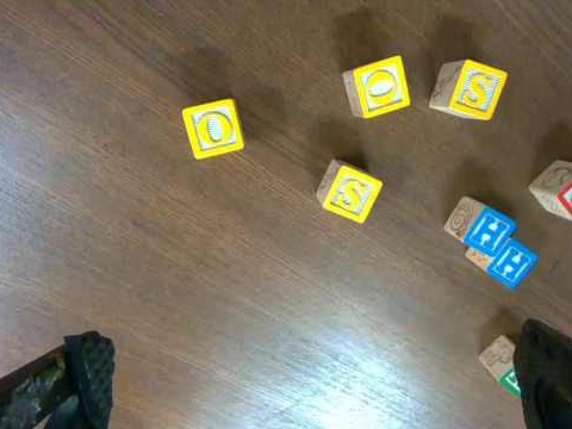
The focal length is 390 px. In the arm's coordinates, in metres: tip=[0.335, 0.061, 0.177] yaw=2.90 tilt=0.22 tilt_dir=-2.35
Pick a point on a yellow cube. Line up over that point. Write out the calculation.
Yellow cube: at (212, 124)
Where the gripper would land: (271, 192)
Error right in the picture ≈ -0.035 m
Error up in the picture ≈ 0.048 m
Picture right, in the arm's axes = (cos(yaw), sin(yaw)) = (cos(2.90), sin(2.90)) = (-0.971, 0.239)
Picture up, in the arm's axes = (-sin(yaw), cos(yaw)) = (-0.239, -0.971)
Move = error right × picture right + error up × picture up = -0.035 × (-0.971, 0.239) + 0.048 × (-0.239, -0.971) = (0.023, -0.055) m
Target = tip + move = (0.335, 0.061) + (0.023, -0.055) = (0.358, 0.006) m
Length of the move = √(0.023² + (-0.055)²) = 0.060 m
Lined up to begin with (within 0.02 m)? 0.060 ≥ 0.02, so no
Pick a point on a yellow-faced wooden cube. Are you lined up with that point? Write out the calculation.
Yellow-faced wooden cube: at (350, 188)
Where the gripper would land: (271, 192)
Error right in the picture ≈ 0.050 m
Error up in the picture ≈ 0.008 m
Picture right, in the arm's axes = (cos(yaw), sin(yaw)) = (cos(2.90), sin(2.90)) = (-0.971, 0.239)
Picture up, in the arm's axes = (-sin(yaw), cos(yaw)) = (-0.239, -0.971)
Move = error right × picture right + error up × picture up = 0.050 × (-0.971, 0.239) + 0.008 × (-0.239, -0.971) = (-0.050, 0.004) m
Target = tip + move = (0.335, 0.061) + (-0.050, 0.004) = (0.285, 0.065) m
Length of the move = √((-0.050)² + 0.004²) = 0.050 m
Lined up (within 0.02 m)? 0.050 ≥ 0.02, so no
